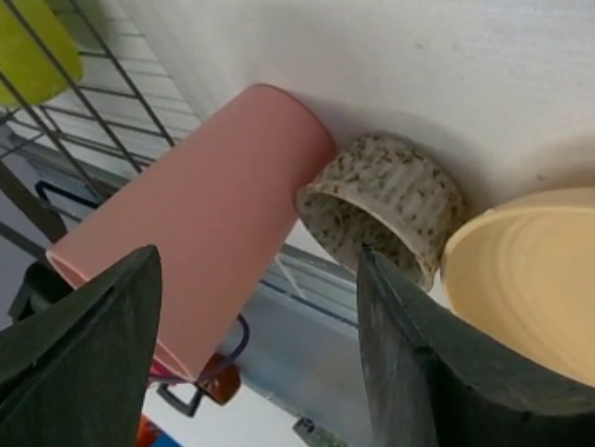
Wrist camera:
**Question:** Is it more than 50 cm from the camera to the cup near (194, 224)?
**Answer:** no

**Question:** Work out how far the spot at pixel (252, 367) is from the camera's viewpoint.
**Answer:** 97.4 cm

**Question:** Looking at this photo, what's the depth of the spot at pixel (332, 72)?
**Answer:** 27.6 cm

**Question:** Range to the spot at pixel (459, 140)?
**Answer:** 25.9 cm

